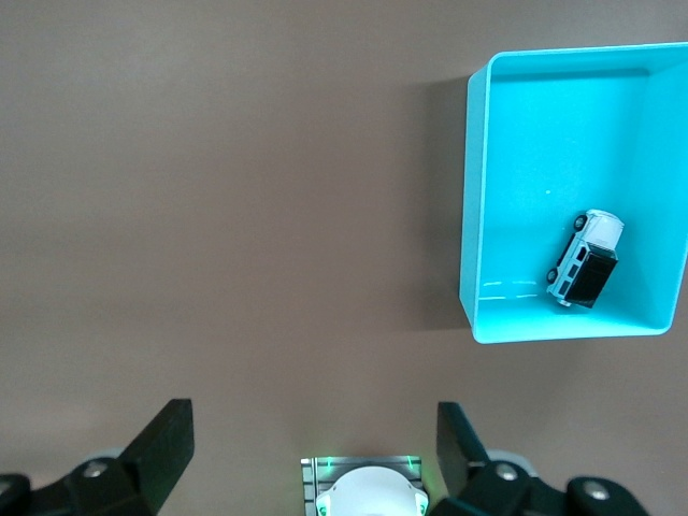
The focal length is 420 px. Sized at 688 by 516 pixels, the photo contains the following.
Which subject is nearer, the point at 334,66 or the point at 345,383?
the point at 334,66

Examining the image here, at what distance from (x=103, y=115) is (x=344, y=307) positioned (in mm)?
396

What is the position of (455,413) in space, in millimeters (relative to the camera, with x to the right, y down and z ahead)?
(36, 50, 136)

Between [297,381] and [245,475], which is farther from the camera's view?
[245,475]

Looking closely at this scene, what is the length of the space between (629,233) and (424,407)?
38.6cm

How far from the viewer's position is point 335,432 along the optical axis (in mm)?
664

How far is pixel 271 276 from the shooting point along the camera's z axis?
1.900 ft

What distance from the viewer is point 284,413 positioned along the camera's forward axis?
0.651 m

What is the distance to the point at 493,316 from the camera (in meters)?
0.558

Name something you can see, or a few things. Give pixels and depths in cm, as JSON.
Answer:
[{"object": "turquoise bin", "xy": [469, 216], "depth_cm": 51.7}, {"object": "white jeep toy", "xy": [586, 259], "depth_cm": 52.5}]

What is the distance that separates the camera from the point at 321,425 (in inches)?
25.93

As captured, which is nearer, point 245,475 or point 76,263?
point 76,263

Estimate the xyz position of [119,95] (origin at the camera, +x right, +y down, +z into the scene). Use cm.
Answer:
(-27.6, -20.1, 50.3)

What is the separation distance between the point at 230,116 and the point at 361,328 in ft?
1.102

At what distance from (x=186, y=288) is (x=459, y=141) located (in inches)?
16.47

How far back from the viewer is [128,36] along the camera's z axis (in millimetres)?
483

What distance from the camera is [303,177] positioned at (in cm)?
53.7

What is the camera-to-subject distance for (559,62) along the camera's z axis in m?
0.450
